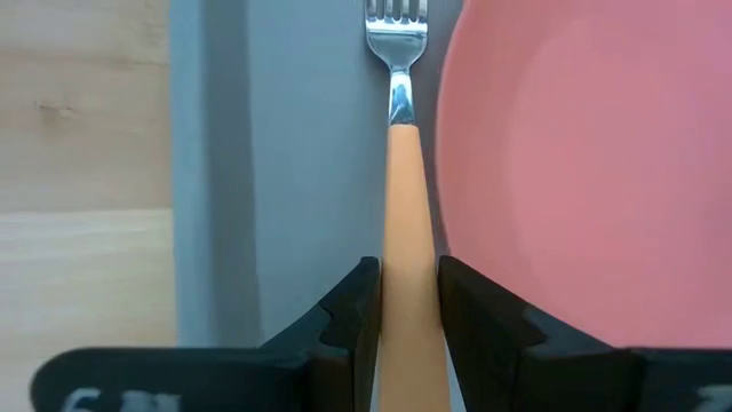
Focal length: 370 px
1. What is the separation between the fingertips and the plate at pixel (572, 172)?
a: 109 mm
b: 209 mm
a
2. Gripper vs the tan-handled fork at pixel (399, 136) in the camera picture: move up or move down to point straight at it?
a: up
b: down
a
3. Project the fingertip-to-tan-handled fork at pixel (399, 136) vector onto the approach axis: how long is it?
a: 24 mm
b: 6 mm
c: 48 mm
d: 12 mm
a
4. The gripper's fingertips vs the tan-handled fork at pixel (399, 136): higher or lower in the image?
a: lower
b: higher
a
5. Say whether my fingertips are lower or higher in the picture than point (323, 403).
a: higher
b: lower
a
